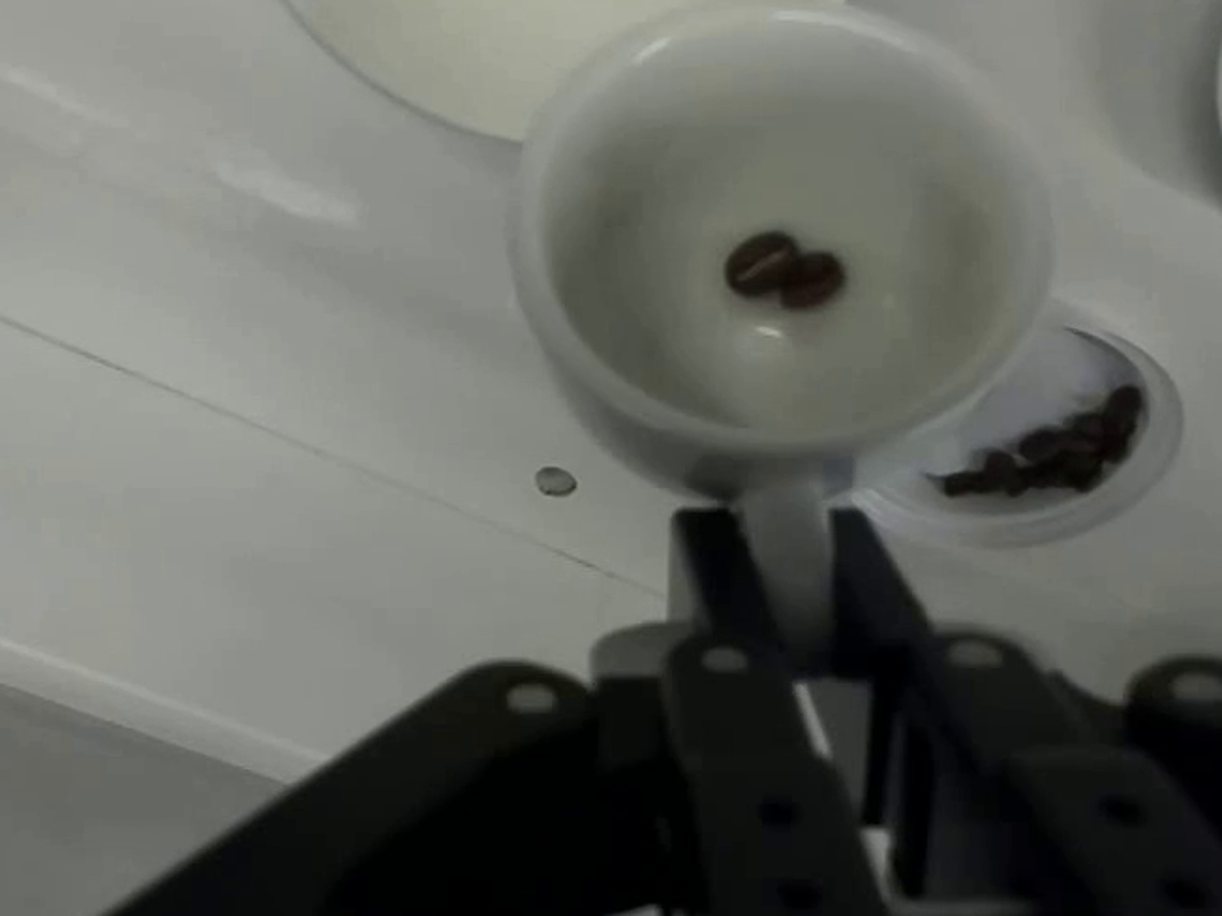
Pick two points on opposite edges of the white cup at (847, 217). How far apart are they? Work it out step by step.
Real span ≈ 6.3 cm
Edges: (605, 444), (988, 87)
Span in pixels = √((988 - 605)² + (444 - 87)²) = 524 px
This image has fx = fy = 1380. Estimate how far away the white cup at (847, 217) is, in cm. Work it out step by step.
Distance from the camera = focal length · real span / span in pixels = 1380 · 6.3 / 524 = 16.6 cm
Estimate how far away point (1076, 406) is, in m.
0.387
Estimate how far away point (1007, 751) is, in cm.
10.7
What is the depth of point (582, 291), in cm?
17.8
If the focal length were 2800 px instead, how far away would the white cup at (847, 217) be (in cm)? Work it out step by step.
Distance from the camera = focal length · real span / span in pixels = 2800 · 6.3 / 524 = 33.7 cm
